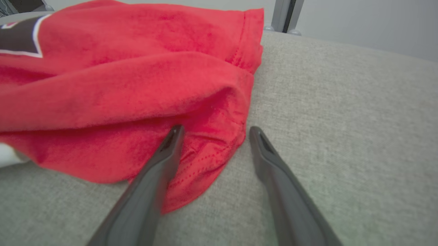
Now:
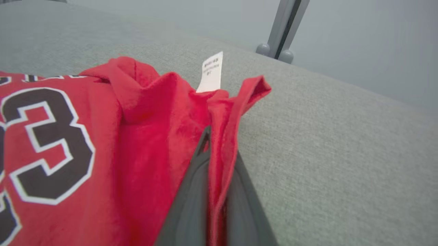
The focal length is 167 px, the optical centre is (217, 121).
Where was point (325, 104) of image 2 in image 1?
[366, 72]
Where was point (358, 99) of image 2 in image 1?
[399, 63]
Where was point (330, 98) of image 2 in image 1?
[368, 65]
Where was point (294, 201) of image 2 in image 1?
[367, 197]
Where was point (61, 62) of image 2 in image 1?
hidden
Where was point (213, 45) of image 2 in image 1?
hidden
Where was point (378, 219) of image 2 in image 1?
out of view
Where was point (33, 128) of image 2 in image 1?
moved
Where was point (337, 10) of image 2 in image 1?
out of view
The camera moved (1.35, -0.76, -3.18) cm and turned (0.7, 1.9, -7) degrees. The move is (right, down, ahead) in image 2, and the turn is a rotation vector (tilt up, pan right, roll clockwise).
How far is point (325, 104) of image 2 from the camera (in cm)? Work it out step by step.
Match in image 1: (366, 72)
Lens distortion: too large to triangulate
Depth by eye ≈ 18.0 cm
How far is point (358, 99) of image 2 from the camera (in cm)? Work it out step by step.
Match in image 1: (399, 63)
Lens distortion: too large to triangulate
Depth by eye ≈ 19.8 cm
